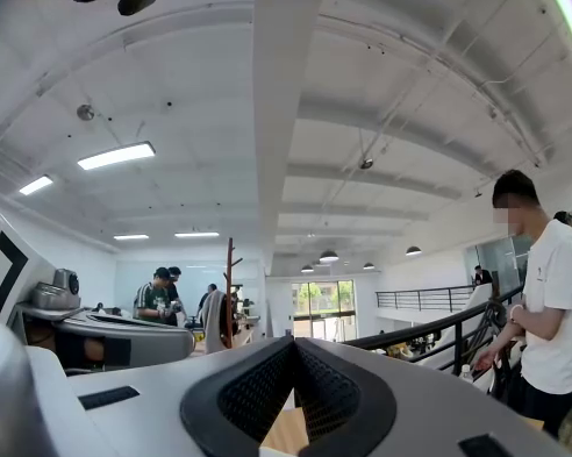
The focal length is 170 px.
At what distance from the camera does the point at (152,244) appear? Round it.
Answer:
The distance between the lens and the point at (152,244) is 4.8 metres.
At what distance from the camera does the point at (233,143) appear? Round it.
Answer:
The distance between the lens and the point at (233,143) is 2.7 metres.
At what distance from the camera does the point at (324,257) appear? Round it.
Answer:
The distance between the lens and the point at (324,257) is 4.4 metres.
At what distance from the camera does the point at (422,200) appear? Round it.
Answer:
The distance between the lens and the point at (422,200) is 4.4 metres.
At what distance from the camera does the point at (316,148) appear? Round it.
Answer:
The distance between the lens and the point at (316,148) is 2.9 metres.
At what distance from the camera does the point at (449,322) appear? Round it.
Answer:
The distance between the lens and the point at (449,322) is 0.9 metres.
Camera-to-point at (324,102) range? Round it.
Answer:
Along the camera's viewing axis, the point at (324,102) is 2.1 metres out.
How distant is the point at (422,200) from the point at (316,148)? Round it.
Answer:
Measured in 3D, the distance from the point at (316,148) to the point at (422,200) is 3.8 metres.
